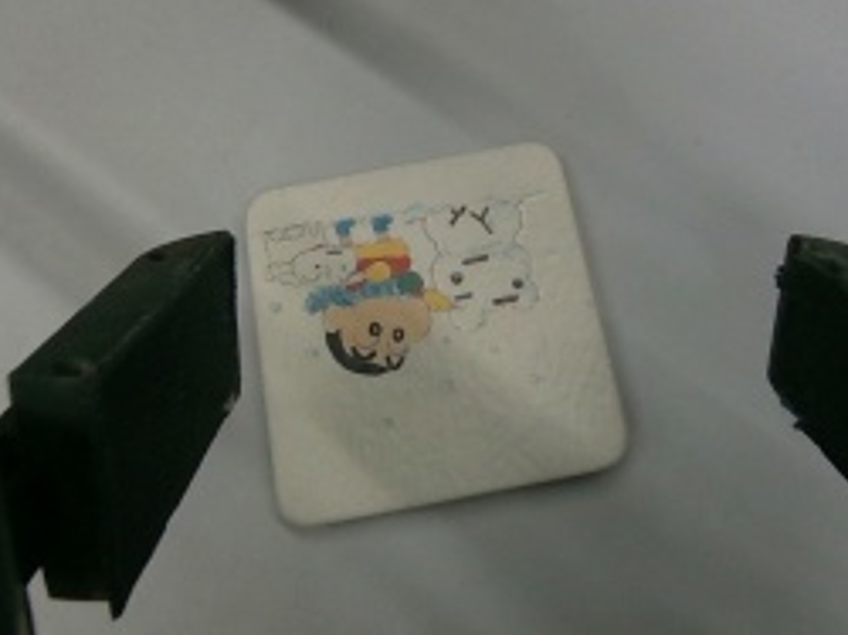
What would you say the width of the small cartoon card is?
A) 0.058 metres B) 0.029 metres
Answer: A
The small cartoon card — depth?
A) 0.124 metres B) 0.244 metres
Answer: A
